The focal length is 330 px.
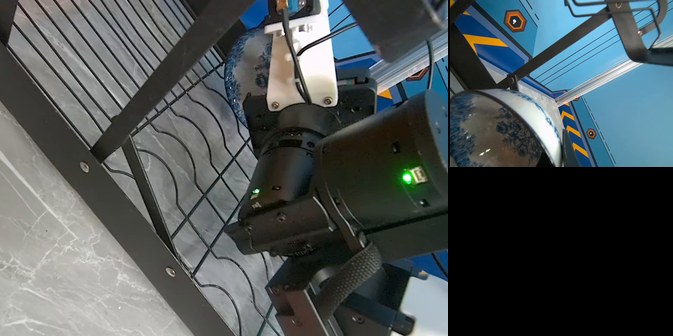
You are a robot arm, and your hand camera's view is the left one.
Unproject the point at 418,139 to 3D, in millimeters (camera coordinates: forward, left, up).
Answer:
(163, -86, 11)

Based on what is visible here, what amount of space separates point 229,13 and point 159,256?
17.9 cm

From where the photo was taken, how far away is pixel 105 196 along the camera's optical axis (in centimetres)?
24.5

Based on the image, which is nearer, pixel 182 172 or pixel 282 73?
pixel 282 73

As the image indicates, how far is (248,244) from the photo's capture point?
9.26 inches

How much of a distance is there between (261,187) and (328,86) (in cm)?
9.1

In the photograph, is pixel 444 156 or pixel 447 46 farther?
pixel 447 46

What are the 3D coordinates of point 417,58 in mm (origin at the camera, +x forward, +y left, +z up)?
(742, -381, 203)

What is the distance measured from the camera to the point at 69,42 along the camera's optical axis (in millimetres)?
319

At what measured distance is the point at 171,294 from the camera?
27.4 centimetres

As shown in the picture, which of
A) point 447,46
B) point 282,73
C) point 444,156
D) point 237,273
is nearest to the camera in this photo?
point 444,156

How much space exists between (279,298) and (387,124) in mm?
115

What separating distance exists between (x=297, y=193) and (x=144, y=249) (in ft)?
0.41

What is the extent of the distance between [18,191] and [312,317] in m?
0.23

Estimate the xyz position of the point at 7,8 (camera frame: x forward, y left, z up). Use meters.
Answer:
(0.200, 0.139, 0.095)

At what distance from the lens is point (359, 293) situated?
0.21 meters

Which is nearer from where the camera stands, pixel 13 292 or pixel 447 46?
pixel 13 292

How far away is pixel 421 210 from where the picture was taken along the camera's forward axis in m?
0.17

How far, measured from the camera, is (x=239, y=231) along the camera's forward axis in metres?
0.24

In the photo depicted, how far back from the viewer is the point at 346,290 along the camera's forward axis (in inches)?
7.82

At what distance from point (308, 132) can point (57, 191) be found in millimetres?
204

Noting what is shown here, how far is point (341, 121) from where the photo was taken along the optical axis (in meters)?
0.28

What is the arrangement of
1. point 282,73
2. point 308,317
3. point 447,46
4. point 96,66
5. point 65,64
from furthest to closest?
1. point 447,46
2. point 96,66
3. point 65,64
4. point 282,73
5. point 308,317
